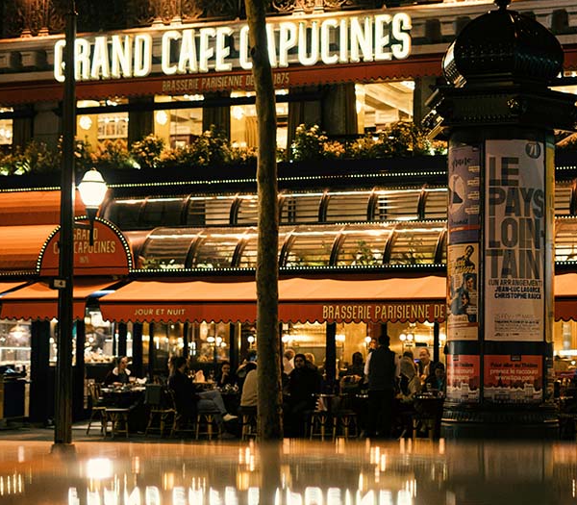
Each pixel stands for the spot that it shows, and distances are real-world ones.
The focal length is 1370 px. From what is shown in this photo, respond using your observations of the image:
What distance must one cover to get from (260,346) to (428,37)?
29.6ft

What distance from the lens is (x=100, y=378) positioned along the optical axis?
27.2 metres

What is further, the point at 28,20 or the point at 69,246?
the point at 28,20

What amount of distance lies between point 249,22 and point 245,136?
28.4 ft

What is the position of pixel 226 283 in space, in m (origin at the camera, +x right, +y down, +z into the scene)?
(-1.10, 0.55, 24.39)

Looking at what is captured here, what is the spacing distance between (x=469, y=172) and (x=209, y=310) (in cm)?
920

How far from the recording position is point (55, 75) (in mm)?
27398

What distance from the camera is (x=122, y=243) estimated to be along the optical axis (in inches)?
978

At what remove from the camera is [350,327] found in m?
26.1

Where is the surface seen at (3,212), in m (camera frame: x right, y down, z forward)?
(-5.70, -0.81, 27.59)

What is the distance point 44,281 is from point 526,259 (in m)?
13.6

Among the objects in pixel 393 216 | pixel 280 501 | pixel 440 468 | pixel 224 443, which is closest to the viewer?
pixel 280 501

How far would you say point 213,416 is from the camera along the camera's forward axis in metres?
21.9

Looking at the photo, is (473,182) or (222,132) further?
(222,132)

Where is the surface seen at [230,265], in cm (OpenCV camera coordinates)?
(-106, 25, 2512)

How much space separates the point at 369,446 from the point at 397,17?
1070cm

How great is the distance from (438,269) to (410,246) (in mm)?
831

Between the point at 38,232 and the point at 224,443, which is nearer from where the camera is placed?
the point at 224,443

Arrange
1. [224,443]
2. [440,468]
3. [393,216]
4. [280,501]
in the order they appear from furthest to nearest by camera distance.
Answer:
[393,216]
[224,443]
[440,468]
[280,501]

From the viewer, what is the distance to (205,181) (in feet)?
86.0

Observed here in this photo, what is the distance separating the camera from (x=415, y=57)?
82.0 feet

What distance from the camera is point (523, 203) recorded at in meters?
14.1

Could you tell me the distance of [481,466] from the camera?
12.5 m
